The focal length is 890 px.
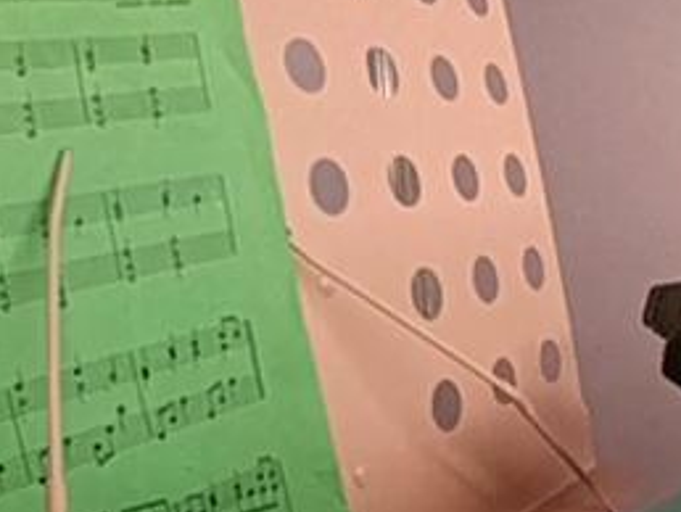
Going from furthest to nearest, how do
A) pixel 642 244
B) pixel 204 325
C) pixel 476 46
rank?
pixel 642 244
pixel 476 46
pixel 204 325

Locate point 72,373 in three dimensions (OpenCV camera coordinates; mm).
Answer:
(-67, 28, 213)

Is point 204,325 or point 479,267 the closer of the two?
point 204,325

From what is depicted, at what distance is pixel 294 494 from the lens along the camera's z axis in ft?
0.85

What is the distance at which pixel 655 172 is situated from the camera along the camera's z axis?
0.75m

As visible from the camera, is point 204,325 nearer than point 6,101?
No

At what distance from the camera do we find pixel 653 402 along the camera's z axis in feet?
2.54

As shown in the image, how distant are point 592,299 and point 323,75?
56.5cm

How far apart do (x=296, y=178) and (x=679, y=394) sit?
0.58 meters

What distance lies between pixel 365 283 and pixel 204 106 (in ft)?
0.29

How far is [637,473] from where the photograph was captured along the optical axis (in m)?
0.79

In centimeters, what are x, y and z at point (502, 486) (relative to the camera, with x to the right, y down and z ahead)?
(6.7, 9.3, 34.9)

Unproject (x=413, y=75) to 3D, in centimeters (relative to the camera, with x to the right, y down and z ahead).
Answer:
(2.8, -7.2, 34.7)

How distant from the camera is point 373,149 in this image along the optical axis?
0.32m

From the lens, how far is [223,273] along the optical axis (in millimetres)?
253

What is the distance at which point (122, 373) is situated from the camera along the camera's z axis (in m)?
0.22

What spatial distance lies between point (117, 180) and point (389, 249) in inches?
4.58

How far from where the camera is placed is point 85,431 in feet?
0.70

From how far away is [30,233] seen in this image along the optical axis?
0.21 metres

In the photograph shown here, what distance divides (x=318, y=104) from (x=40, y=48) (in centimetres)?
10.7

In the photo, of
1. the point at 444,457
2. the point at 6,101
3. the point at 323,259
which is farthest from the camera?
the point at 444,457

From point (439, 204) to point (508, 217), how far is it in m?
0.05

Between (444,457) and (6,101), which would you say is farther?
(444,457)
